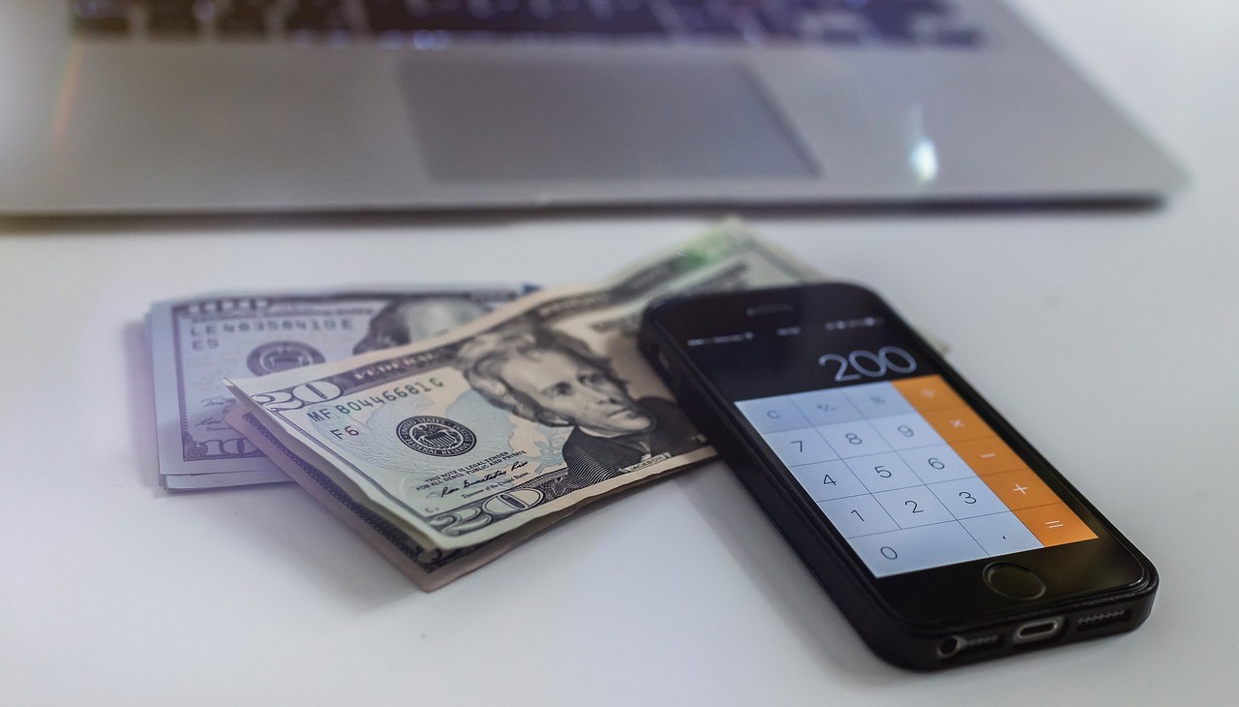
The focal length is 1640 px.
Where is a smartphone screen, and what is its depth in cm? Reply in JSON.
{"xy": [884, 442], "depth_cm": 38.7}
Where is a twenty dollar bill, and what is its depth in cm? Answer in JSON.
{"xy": [508, 406], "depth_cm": 39.9}
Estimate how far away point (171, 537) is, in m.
0.357
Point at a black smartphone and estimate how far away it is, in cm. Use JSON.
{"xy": [896, 476], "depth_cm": 37.6}
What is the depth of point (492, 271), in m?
0.462
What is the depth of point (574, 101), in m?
0.518
